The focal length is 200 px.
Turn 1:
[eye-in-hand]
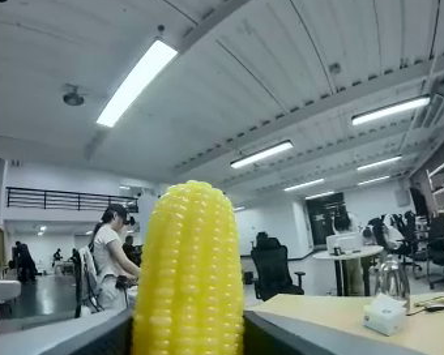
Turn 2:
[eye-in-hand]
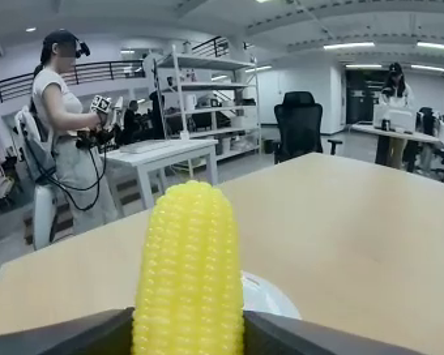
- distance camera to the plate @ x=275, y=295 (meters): 0.17
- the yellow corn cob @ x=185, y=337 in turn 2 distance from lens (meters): 0.06
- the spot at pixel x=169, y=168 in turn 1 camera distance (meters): 4.30
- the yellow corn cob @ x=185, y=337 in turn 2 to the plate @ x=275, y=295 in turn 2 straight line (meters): 0.14
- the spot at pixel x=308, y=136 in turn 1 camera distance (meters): 3.85
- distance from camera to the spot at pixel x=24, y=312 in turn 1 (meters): 1.54
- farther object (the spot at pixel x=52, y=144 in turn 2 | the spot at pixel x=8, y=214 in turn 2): spot at pixel x=8, y=214 in turn 2
